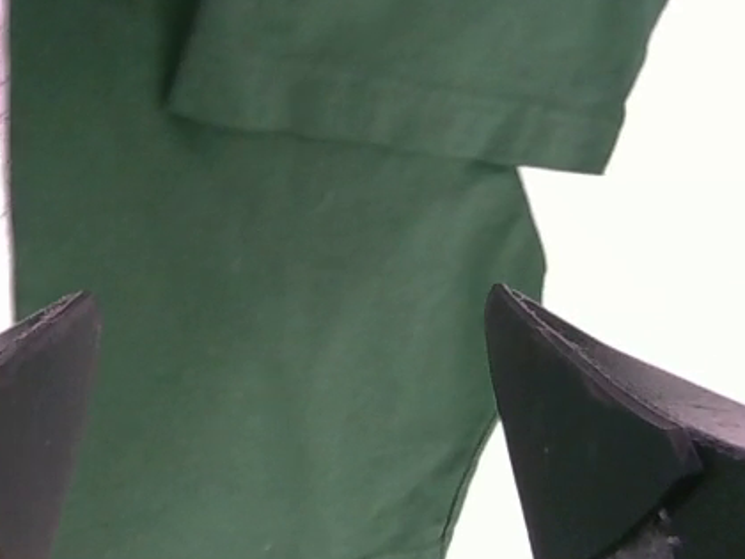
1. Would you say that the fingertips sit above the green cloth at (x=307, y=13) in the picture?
No
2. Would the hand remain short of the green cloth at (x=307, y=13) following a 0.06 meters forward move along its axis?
Yes
